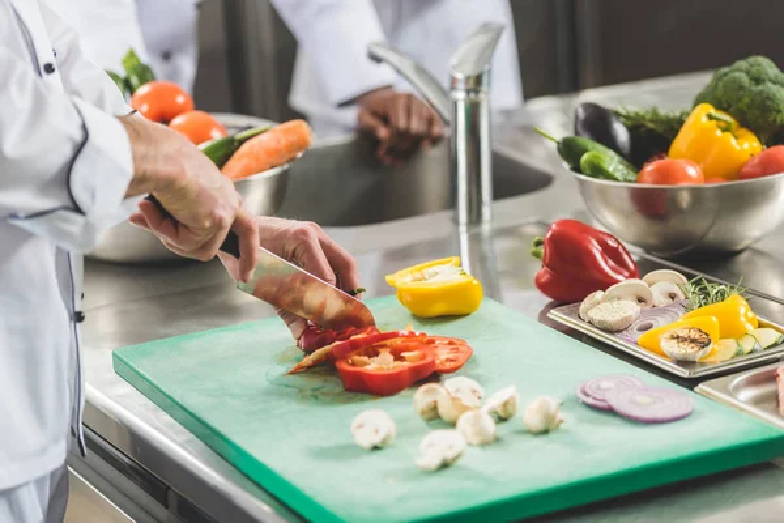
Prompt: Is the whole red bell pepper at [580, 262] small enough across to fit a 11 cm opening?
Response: yes

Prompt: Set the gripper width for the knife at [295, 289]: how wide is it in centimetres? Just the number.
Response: 4

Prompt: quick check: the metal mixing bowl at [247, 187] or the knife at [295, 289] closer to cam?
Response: knife

